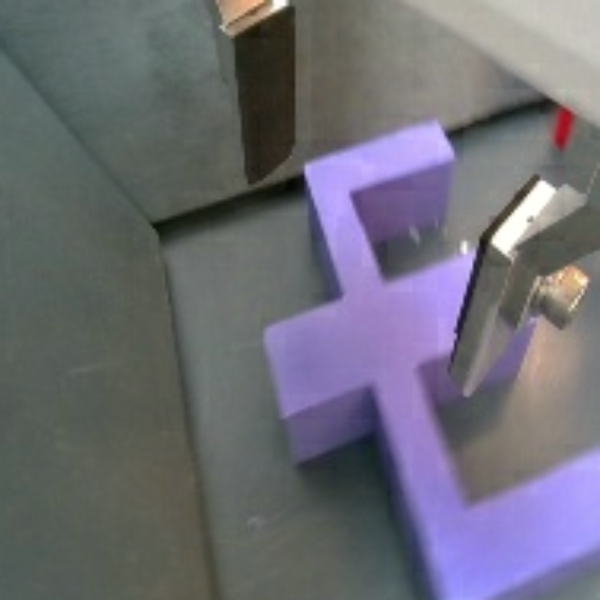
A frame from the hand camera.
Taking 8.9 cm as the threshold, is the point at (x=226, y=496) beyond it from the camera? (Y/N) Y
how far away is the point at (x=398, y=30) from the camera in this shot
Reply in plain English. Relative to the camera, the point at (x=398, y=30) sits at a depth of 26.4 cm.
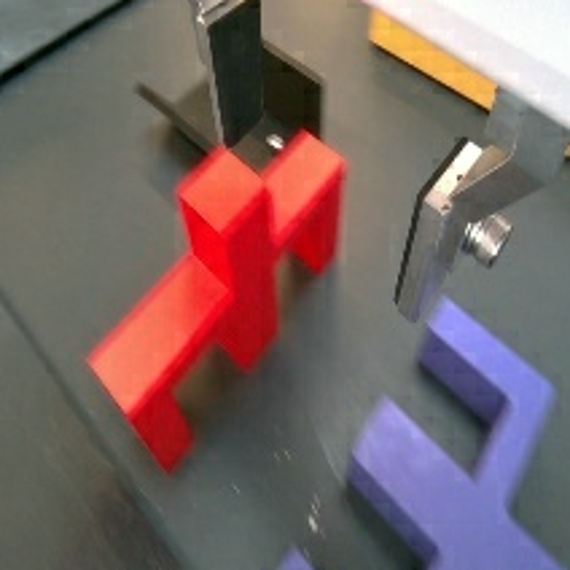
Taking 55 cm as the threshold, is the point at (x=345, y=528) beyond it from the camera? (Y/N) N
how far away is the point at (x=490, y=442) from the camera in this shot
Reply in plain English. Relative to the camera, the point at (x=490, y=442) sits at a depth of 21.7 cm.
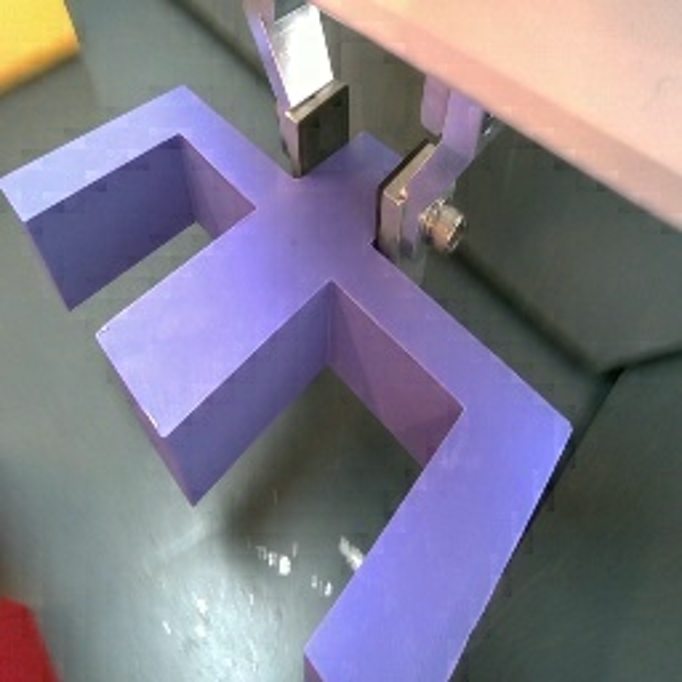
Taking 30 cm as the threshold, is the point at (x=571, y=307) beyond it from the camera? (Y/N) N
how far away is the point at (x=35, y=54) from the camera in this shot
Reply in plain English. Relative to the camera, the point at (x=35, y=54) sits at a depth of 27.3 cm.
